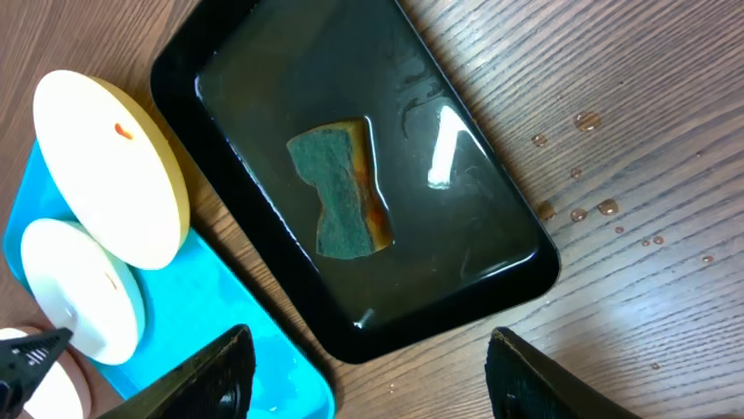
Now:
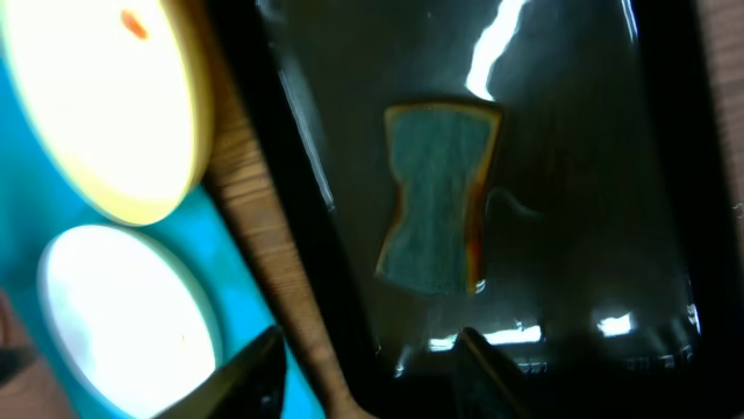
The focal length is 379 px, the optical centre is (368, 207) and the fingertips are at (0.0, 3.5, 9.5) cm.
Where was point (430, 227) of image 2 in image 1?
[333, 210]
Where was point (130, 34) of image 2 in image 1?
[122, 137]
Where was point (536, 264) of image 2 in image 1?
[423, 218]
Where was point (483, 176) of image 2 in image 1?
[361, 166]
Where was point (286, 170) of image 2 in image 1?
[238, 201]
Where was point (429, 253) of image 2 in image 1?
[339, 229]
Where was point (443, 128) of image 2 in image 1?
[318, 141]
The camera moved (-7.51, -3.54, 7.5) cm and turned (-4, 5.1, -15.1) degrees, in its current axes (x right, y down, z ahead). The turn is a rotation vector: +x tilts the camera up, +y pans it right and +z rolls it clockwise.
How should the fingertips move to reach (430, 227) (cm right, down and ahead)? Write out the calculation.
Same point in image 1: (333, 210)
Lens distortion: small
Without the rotation = (333, 210) rotated by (4, -5.1, 15.1) degrees = (303, 170)
Shift in x = 303 − 430 = -127 px
Pixels from centre = 303 − 368 = -65 px
Depth = (focal length × move right − pixels from centre × move ahead) ÷ shift = (379 × (-7.51) − (-65) × 7.5) ÷ (-127) = (-2846.29 − (-487.5)) ÷ (-127) = -2358.79 ÷ (-127) = 18.6 cm
Right of the camera = (x − centre x) × depth ÷ focal length = (430 − 368) × 18.6 ÷ 379 = 3.0 cm
Down from the camera = (y − centre y) × depth ÷ focal length = (227 − 207) × 18.6 ÷ 379 = 1.0 cm
From the fingertips = (right, down, depth) − fingertips = (3.0, 1.0, 18.6) − (0.0, 3.5, 9.5) = (3.0, -2.5, 9.1) cm
Between the fingers? no
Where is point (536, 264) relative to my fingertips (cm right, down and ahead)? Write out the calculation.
Same point in image 1: (423, 218)
Lens distortion: small
Without the rotation = (423, 218) rotated by (4, -5.1, 15.1) degrees = (388, 201)
Shift in x = 388 − 536 = -148 px
Pixels from centre = 388 − 368 = 20 px
Depth = (focal length × move right − pixels from centre × move ahead) ÷ shift = (379 × (-7.51) − 20 × 7.5) ÷ (-148) = (-2846.29 − 150) ÷ (-148) = -2996.29 ÷ (-148) = 20.2 cm
Right of the camera = (x − centre x) × depth ÷ focal length = (536 − 368) × 20.2 ÷ 379 = 9.0 cm
Down from the camera = (y − centre y) × depth ÷ focal length = (264 − 207) × 20.2 ÷ 379 = 3.0 cm
From the fingertips = (right, down, depth) − fingertips = (9.0, 3.0, 20.2) − (0.0, 3.5, 9.5) = (9.0, -0.5, 10.7) cm
Between the fingers? no
